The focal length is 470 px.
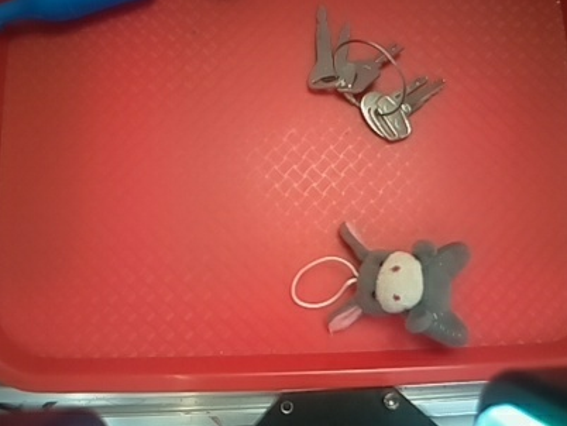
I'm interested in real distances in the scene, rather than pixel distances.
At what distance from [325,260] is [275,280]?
33 mm

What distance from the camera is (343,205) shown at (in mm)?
299

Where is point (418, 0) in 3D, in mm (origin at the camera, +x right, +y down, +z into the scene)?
(92, -146, 322)

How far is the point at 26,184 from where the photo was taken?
305mm

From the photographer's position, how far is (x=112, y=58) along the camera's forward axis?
0.318m

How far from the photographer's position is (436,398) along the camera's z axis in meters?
0.273

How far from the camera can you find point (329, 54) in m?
0.313

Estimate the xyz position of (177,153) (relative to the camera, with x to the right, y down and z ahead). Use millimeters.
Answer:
(-69, -39, 306)

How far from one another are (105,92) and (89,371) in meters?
0.179

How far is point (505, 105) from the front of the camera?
12.20 inches

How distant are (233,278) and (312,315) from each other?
5.4cm

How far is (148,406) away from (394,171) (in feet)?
0.701

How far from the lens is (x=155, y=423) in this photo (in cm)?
27.4

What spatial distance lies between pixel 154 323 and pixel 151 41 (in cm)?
18.6

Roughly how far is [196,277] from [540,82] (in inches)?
10.46

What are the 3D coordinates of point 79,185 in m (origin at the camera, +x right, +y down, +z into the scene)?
(-0.131, -0.018, 0.304)

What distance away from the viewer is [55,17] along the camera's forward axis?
31.6cm

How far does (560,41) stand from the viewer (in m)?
0.317
